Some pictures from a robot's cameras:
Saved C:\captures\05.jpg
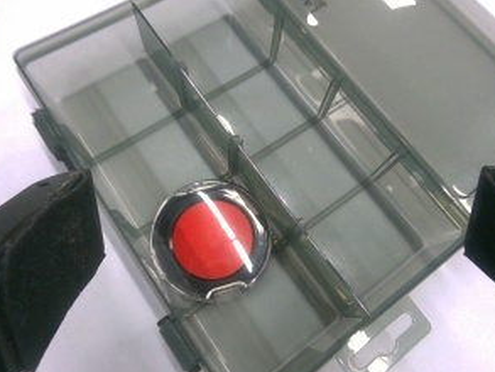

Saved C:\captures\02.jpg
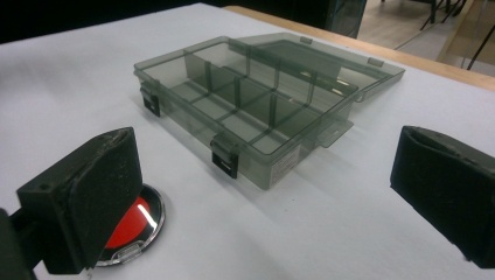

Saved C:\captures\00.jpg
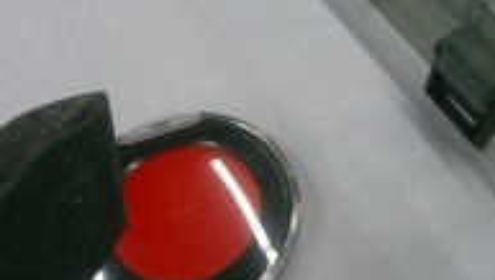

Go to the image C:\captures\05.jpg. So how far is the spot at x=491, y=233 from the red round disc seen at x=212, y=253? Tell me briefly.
Best guess: 5 in.
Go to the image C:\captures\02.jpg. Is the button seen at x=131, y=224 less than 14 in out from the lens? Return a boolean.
true
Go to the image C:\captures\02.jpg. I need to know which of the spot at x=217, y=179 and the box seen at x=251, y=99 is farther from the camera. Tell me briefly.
the box seen at x=251, y=99
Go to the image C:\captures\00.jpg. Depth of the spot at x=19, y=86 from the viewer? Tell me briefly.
About 8 in from the camera.
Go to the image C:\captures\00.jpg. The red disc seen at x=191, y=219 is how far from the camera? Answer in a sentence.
The depth is 6 in.
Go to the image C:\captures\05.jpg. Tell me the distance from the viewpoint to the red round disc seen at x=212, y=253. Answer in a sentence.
The red round disc seen at x=212, y=253 sits about 7 in away.
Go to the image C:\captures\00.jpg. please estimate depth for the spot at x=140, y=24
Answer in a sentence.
That's 8 in.
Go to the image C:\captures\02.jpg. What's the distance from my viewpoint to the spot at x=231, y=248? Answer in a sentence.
I'd say 6 in.
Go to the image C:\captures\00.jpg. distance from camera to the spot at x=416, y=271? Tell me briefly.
Depth: 6 in.
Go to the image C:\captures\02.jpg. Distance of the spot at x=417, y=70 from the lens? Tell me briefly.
Depth: 14 in.
